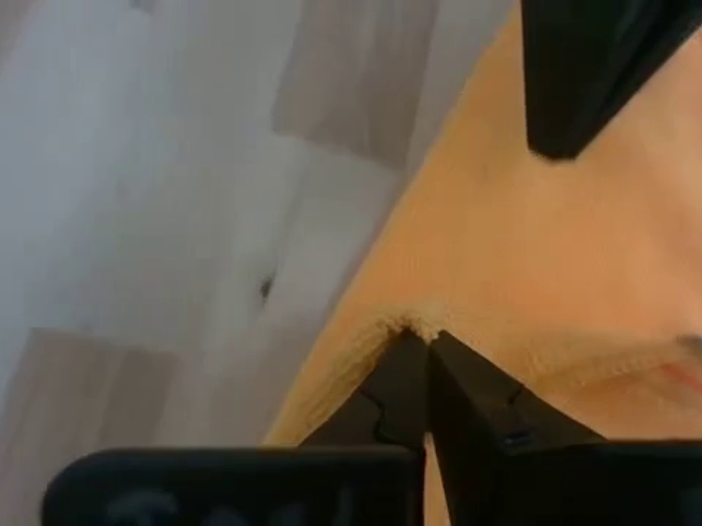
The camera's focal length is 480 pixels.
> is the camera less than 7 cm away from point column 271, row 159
No.
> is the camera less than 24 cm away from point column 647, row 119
Yes.
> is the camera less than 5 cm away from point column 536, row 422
No.
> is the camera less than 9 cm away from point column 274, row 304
No.
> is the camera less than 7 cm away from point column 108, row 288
No.
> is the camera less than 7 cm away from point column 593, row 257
No.
